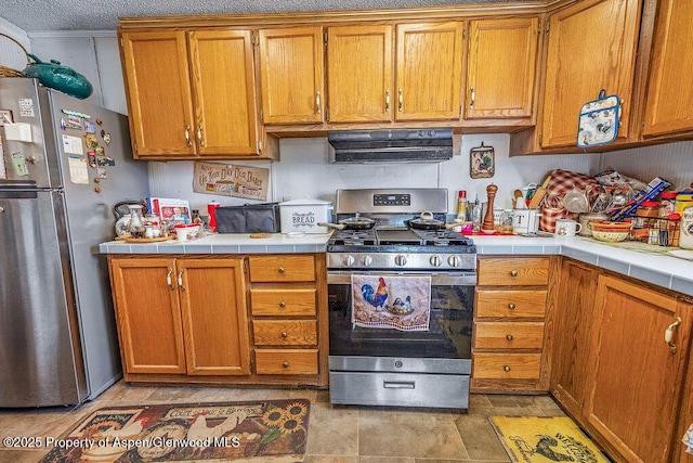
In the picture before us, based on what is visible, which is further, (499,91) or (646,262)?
(499,91)

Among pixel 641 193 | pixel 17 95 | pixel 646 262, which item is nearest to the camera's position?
pixel 646 262

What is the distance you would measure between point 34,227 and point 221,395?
4.37 ft

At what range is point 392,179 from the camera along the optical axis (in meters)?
2.20

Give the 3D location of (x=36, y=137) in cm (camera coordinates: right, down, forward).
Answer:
(-152, -46, 146)

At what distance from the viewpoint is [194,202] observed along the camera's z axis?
91.4 inches

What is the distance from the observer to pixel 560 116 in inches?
66.9

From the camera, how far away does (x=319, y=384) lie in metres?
1.78

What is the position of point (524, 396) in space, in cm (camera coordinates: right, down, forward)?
(104, 96, 173)

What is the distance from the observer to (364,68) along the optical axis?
178 cm

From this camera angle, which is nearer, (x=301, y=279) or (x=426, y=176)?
(x=301, y=279)

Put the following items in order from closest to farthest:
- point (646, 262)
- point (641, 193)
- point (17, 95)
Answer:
point (646, 262), point (17, 95), point (641, 193)

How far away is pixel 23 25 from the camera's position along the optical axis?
2016mm

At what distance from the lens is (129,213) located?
6.36 ft

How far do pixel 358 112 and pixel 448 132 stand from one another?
0.56 m

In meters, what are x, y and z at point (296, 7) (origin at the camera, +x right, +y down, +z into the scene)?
(-0.30, -1.35, 1.80)

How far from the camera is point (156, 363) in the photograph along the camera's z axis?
1.81 metres

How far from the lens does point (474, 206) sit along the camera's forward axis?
2119mm

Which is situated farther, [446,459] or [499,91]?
[499,91]

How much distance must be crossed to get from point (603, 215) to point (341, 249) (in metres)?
1.56

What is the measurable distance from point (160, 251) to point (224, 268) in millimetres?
377

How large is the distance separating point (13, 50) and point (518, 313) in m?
3.63

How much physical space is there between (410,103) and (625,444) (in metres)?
1.89
